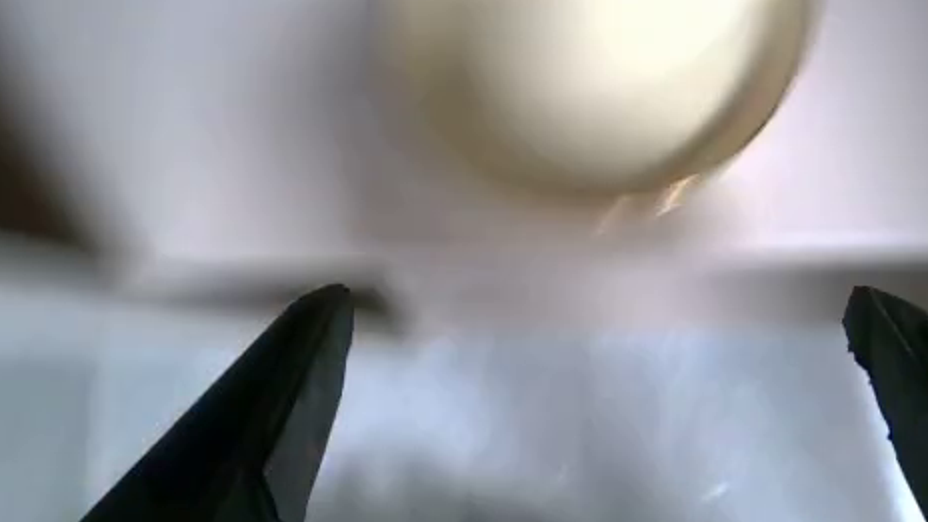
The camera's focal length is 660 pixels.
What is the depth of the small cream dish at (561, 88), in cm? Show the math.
Actual size ≈ 14.8 cm
Edges: (401, 88), (789, 88)
Size in pixels = 789 - 401 = 388 px
Depth = focal length × actual size / size in pixels = 660 × 14.8 / 388 = 25.2 cm
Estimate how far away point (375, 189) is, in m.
0.263
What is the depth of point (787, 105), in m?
0.239
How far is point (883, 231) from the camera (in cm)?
23.3
